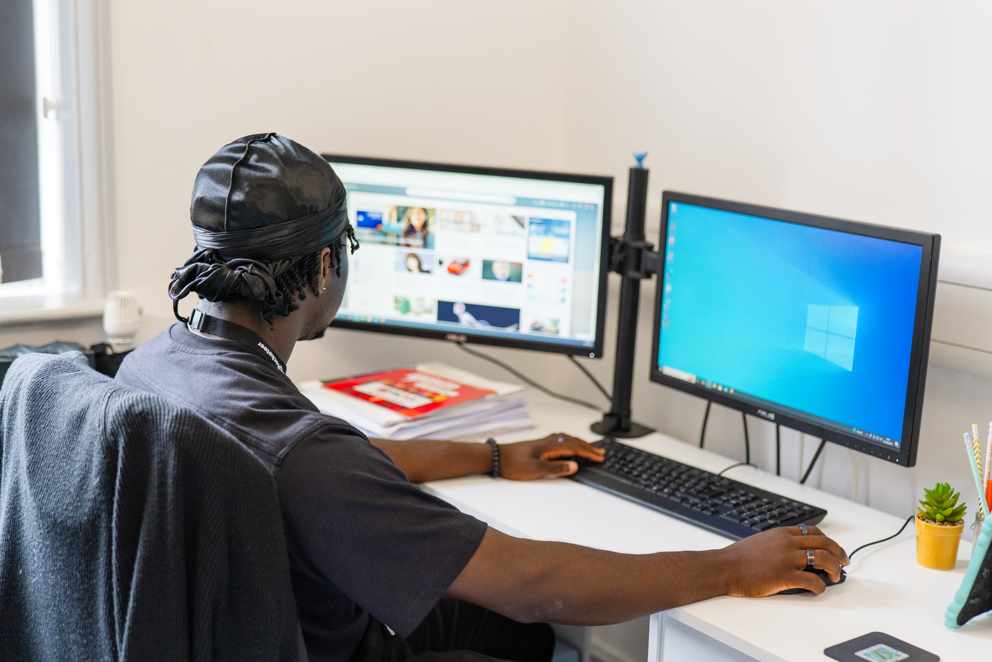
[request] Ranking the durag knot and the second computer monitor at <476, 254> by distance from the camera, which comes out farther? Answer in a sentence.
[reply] I think the second computer monitor.
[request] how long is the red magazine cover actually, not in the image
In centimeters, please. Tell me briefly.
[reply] Probably 29 cm.
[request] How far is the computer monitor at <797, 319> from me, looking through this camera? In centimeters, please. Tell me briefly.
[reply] Approximately 212 cm.
